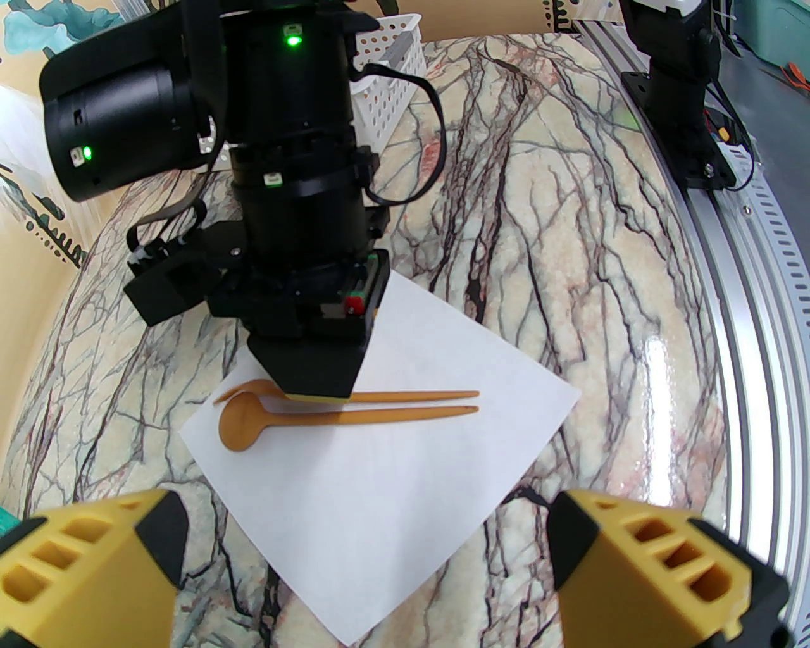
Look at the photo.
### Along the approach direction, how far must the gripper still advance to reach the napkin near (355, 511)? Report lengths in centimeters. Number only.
8.5

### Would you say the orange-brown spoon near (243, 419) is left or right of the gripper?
left

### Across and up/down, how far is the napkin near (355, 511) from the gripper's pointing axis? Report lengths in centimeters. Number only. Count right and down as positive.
[0.2, 12.0]

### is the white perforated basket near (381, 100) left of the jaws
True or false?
false

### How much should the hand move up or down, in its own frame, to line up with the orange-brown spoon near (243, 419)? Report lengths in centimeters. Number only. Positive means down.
10.3

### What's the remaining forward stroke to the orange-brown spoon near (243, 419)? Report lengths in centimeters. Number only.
14.7

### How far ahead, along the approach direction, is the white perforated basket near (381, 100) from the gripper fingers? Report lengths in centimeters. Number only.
35.1

